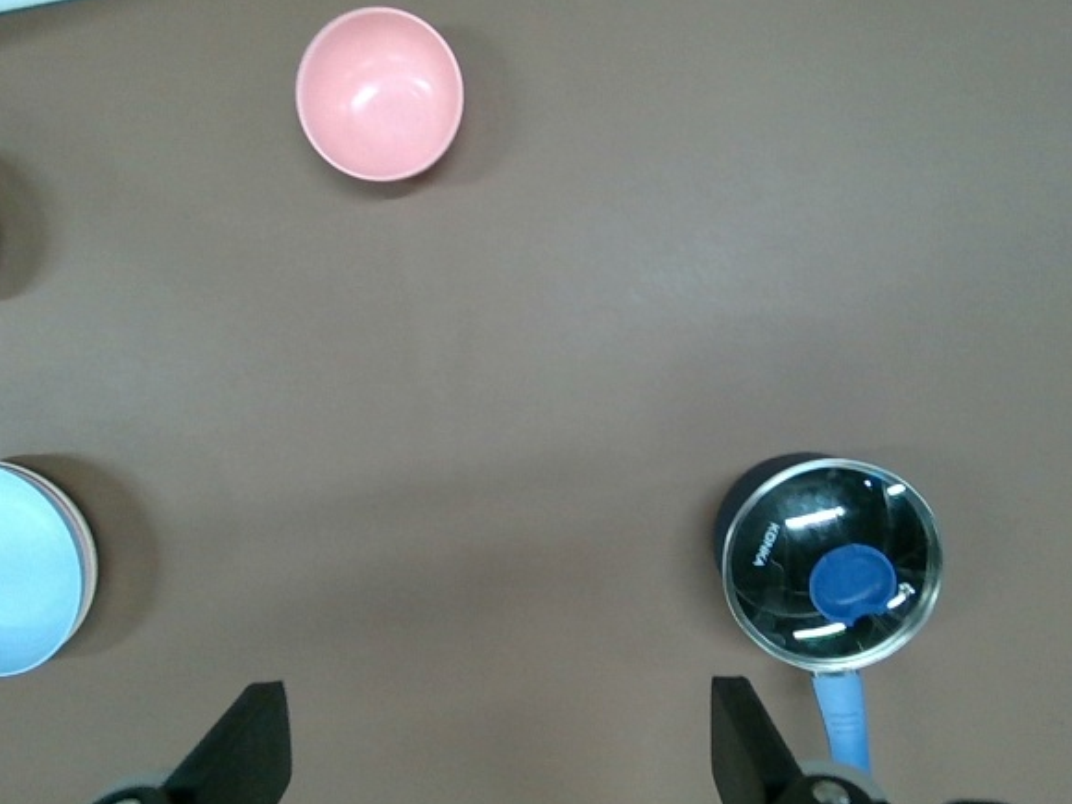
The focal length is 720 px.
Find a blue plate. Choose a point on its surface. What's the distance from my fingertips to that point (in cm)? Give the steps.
Where the fingertips would meet: pixel (500, 692), depth ≈ 16.4 cm
Blue plate: pixel (8, 568), depth ≈ 66.0 cm
Ahead = object depth - fingertip depth = 66.0 - 16.4 = 49.6 cm
Right of the fingertips ≈ -49.3 cm
Down from the fingertips ≈ 6.8 cm
Straight-line distance = √(ahead² + right² + down²) = √(49.6² + (-49.3)² + 6.8²) = 70.3 cm
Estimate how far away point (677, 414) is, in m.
0.63
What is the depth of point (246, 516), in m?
0.67
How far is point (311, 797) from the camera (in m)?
0.69
